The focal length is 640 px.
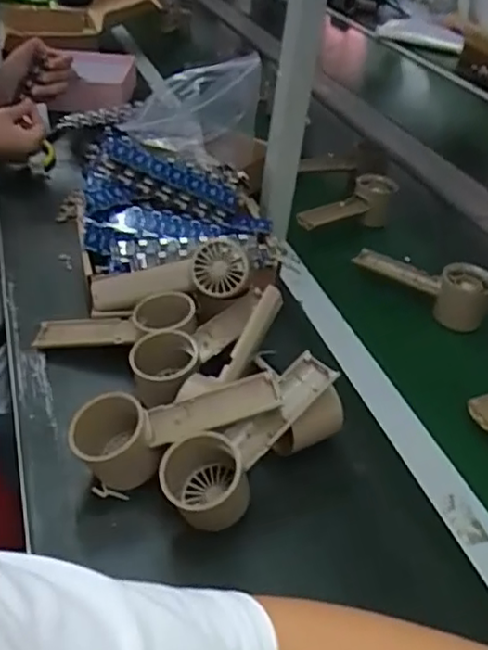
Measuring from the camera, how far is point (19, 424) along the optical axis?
1.797 ft

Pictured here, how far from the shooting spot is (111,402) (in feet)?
1.627

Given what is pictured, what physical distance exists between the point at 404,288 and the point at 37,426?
436 mm

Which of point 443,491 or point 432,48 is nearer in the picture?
point 443,491

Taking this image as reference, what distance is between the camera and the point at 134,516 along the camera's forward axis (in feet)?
1.637

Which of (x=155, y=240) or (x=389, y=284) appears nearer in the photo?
(x=155, y=240)

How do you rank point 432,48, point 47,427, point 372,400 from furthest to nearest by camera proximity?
point 432,48, point 372,400, point 47,427

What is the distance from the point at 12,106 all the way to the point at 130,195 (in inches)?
13.62

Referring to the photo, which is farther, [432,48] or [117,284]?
[432,48]

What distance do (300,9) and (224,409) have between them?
1.348 ft

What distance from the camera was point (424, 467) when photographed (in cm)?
53.9

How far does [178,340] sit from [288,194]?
305 millimetres

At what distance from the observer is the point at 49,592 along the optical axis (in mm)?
235

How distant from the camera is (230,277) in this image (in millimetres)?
588

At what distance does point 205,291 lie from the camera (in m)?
0.604

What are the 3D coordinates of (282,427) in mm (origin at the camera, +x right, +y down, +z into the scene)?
(29, 78, 485)

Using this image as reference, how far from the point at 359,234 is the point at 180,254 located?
12.16 inches

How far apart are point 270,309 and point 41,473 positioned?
241 millimetres

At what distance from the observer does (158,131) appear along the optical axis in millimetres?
805

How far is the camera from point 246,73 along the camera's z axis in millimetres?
759

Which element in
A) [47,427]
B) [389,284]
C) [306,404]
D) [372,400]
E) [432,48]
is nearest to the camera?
[306,404]

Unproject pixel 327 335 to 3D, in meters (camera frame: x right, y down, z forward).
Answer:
(0.088, 0.011, 0.680)

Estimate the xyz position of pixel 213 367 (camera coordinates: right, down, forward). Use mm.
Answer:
(-26, 37, 548)
